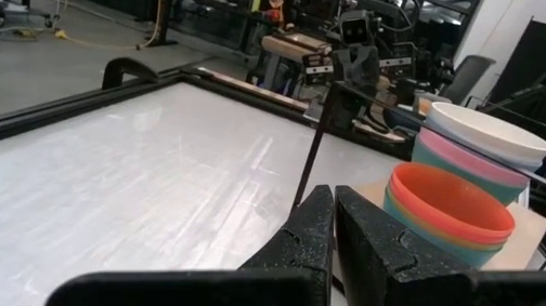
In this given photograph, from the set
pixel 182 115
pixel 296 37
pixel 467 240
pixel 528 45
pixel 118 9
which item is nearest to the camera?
pixel 467 240

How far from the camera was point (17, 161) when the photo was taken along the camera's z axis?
1.295 ft

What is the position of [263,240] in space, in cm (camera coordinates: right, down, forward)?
(-0.9, 9.5, 38.8)

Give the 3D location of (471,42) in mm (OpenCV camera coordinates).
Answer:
(1663, -924, 2763)

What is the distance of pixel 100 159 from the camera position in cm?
43.8

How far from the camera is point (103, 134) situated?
49.1 cm

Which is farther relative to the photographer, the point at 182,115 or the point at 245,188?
the point at 182,115

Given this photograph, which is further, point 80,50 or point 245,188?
point 80,50

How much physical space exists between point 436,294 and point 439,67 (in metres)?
1.69

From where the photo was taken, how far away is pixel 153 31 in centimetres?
377.4

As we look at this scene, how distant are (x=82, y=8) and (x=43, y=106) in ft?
14.90

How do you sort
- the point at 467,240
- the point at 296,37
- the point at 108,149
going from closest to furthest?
the point at 467,240 → the point at 108,149 → the point at 296,37

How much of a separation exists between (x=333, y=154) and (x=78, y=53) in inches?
126.16

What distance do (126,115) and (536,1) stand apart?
3.13 meters

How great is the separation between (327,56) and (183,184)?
13.19 inches

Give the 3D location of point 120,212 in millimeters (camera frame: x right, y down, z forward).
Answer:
(-153, 60, 368)

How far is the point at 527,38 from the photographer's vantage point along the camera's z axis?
7.989 ft

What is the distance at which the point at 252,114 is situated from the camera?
2.434 ft

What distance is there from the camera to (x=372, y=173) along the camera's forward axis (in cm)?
63.2

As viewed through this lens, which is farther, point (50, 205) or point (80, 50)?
point (80, 50)

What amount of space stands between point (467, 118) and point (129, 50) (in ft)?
11.72

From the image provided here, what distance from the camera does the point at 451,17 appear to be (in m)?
3.03

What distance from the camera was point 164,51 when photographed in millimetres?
3665
